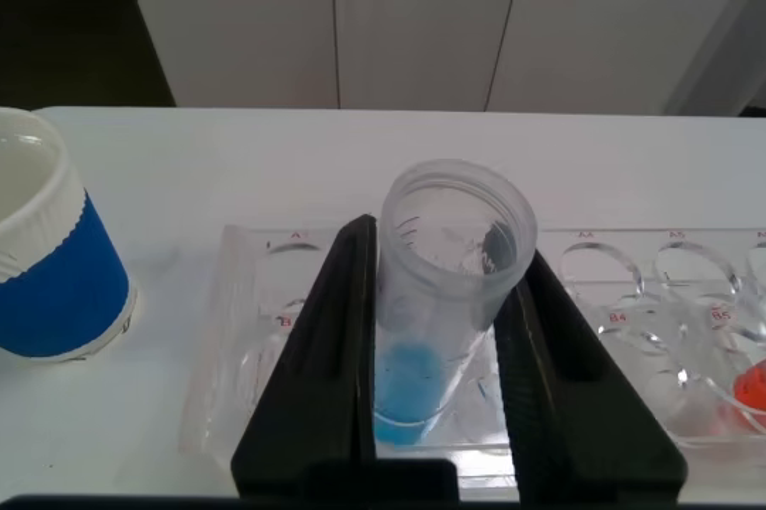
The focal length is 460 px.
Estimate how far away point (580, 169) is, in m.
0.31
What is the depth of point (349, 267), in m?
0.10
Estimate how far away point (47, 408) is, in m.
0.20
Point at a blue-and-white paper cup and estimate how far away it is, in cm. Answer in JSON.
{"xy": [19, 233], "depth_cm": 15.1}
